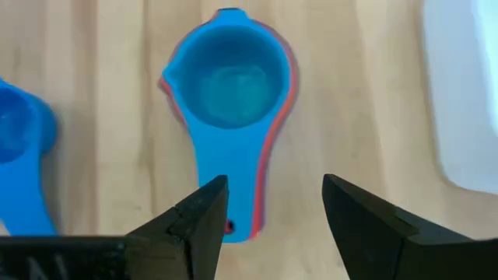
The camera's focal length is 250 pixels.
Give the lateral move that would center the gripper on the blue measuring cup @ (229,81). [centimetres] Roughly is fine. Count right as positive.
Answer: -3
How much farther forward along the gripper's axis is the blue measuring cup @ (229,81) than the fingertips (centimetres)? Roughly is fine.
Answer: 11
on the wrist cam picture how far up or down is the blue measuring cup @ (229,81) from where the fingers aim
[centimetres] Roughly is fine. Positive means down.
Answer: -3
